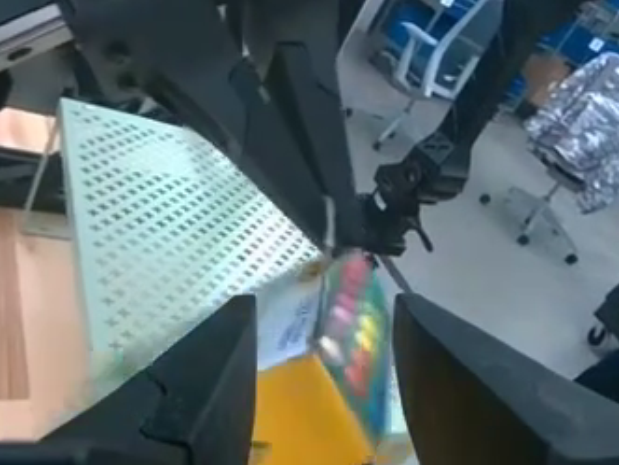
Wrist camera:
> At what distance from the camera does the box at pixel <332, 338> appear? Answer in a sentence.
The depth is 0.4 feet.
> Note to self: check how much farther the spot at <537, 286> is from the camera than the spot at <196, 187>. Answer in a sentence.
Depth difference is 8.6 feet.
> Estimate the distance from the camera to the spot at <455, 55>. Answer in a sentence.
I'd estimate 11.2 feet.
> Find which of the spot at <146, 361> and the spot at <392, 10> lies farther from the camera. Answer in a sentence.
The spot at <392, 10> is deeper.
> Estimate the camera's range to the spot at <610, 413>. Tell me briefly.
Around 0.2 feet.
